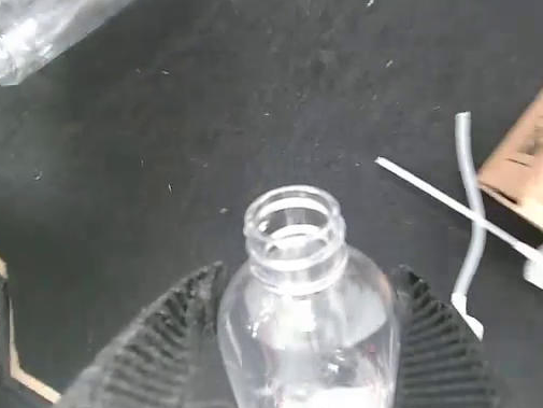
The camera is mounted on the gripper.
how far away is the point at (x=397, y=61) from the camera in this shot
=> 22.7 cm
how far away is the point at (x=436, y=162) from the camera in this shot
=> 23.7 cm
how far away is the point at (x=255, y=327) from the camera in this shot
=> 10.7 cm
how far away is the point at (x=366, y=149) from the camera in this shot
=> 23.7 cm
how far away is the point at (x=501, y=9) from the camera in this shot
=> 22.1 cm
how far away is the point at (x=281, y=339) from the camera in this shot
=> 10.5 cm
